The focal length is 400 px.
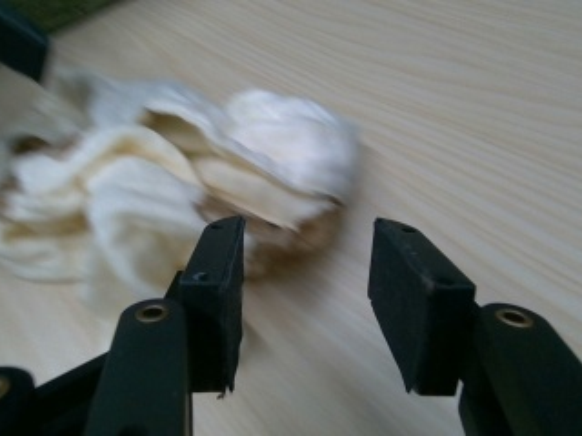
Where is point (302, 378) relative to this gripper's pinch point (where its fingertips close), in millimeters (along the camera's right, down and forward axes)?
(2, 50, 27)

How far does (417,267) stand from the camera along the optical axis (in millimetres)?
76

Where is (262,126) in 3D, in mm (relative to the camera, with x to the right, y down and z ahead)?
(-12, -39, 169)

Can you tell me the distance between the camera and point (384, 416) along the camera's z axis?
0.132 metres

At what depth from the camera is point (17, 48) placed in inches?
6.39

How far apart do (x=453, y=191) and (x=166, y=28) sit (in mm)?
233

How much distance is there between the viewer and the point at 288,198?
156 millimetres

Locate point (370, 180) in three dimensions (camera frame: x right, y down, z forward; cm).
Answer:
(3.7, -1.8, 19.0)

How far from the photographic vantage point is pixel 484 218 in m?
0.174

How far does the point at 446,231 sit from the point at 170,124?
0.123 meters

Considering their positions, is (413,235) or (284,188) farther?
(284,188)

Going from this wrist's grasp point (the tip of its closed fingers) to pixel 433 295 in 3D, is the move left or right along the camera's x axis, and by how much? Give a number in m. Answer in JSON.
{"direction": "right", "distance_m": 0.022}

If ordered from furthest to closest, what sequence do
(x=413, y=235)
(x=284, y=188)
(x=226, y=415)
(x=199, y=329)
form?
(x=284, y=188) > (x=226, y=415) > (x=413, y=235) > (x=199, y=329)

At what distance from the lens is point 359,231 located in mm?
173

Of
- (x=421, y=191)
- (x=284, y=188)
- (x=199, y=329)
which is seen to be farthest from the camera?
(x=421, y=191)

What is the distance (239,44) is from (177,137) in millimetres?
139

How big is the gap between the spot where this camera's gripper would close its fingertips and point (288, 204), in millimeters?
45

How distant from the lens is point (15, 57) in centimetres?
16.5

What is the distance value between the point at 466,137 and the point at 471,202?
1.63 inches

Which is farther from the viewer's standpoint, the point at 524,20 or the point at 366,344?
the point at 524,20

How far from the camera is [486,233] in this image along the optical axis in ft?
0.558

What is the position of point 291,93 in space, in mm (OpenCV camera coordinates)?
(0, -73, 230)

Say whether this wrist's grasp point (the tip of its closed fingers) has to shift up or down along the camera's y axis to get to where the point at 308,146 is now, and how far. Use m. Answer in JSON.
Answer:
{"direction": "up", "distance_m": 0.036}

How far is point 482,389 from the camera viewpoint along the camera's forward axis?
2.60 inches

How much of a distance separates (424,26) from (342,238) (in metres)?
0.175

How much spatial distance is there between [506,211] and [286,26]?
19.0cm

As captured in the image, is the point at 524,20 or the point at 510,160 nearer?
the point at 510,160
